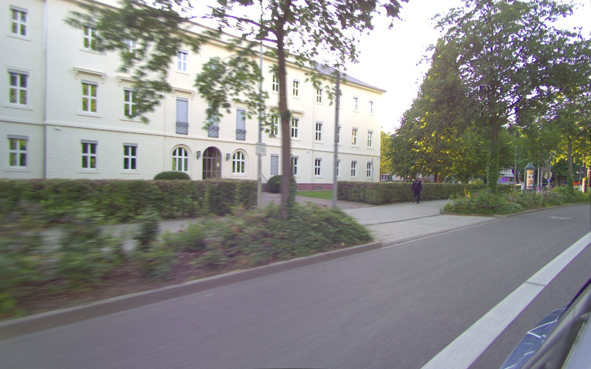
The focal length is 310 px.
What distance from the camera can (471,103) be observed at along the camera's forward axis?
1522 cm

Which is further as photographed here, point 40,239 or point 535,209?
point 535,209

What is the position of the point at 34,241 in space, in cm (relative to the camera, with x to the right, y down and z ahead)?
(-397, 90, 472)

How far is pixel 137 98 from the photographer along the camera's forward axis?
6091mm

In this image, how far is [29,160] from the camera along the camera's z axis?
20148 mm

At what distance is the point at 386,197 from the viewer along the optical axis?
61.4ft

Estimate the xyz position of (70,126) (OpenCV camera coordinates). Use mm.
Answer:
(-15279, -3594, 21085)

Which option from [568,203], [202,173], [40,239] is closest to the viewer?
[40,239]

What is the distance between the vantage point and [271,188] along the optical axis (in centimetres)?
2590

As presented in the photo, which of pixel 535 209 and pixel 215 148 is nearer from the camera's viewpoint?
pixel 535 209

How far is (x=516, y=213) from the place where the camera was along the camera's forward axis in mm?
14371

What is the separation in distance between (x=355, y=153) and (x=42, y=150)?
102 feet

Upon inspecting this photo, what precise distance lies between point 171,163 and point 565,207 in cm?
2772

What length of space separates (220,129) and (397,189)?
16.6m

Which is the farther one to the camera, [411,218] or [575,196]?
[575,196]

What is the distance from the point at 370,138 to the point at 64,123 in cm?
3318

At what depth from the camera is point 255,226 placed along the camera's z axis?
643cm

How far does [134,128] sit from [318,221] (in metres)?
21.3

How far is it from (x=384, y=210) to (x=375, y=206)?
6.96ft

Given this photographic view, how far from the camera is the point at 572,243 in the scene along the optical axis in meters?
7.50

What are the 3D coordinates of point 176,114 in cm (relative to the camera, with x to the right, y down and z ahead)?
(-967, -541, 2564)

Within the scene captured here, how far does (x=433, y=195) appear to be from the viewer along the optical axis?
73.9 feet

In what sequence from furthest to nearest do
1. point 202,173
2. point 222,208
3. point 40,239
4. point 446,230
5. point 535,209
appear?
point 202,173, point 535,209, point 222,208, point 446,230, point 40,239
